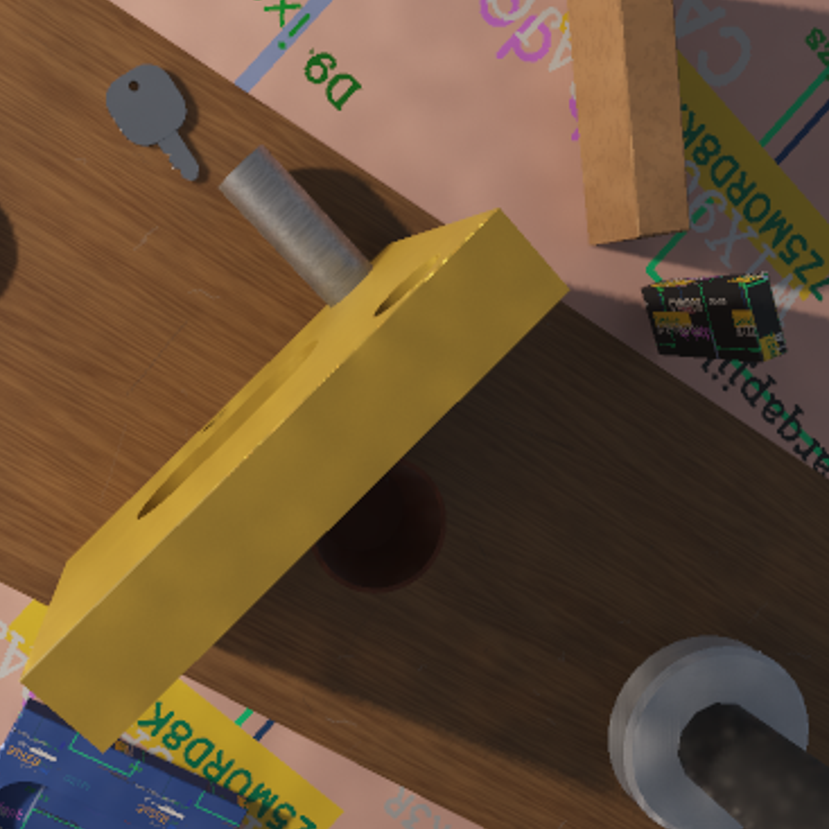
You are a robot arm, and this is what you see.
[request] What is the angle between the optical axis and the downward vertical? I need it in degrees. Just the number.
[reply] 13
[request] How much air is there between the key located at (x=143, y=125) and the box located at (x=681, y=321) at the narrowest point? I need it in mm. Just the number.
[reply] 191
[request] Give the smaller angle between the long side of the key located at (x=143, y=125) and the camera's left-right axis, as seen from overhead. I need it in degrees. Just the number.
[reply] 58
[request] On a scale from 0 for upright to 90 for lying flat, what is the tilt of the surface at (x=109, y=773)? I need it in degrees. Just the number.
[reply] 90
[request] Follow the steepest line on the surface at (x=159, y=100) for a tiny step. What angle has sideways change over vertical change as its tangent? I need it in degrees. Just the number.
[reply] 90
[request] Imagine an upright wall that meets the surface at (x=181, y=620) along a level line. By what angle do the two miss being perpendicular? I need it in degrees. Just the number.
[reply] 0
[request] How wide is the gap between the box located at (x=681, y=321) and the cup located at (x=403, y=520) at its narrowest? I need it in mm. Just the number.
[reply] 119
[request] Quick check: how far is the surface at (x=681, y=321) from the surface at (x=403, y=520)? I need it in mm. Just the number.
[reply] 140
